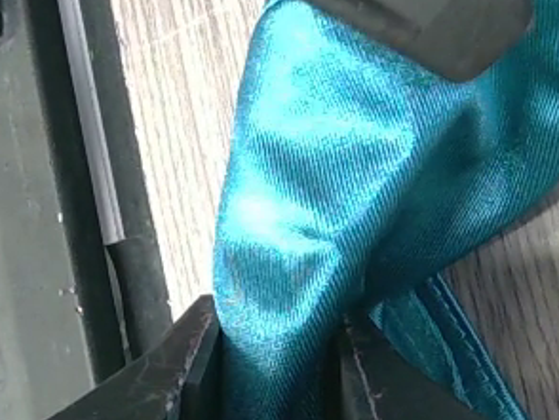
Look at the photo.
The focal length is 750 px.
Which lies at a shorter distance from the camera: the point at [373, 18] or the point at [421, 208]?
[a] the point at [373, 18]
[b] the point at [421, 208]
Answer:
[a]
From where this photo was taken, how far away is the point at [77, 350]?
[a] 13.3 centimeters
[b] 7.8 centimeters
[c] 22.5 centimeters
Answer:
[c]
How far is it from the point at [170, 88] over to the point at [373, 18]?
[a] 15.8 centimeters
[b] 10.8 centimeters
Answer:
[b]
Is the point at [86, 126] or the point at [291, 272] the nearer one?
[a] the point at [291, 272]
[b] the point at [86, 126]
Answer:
[a]
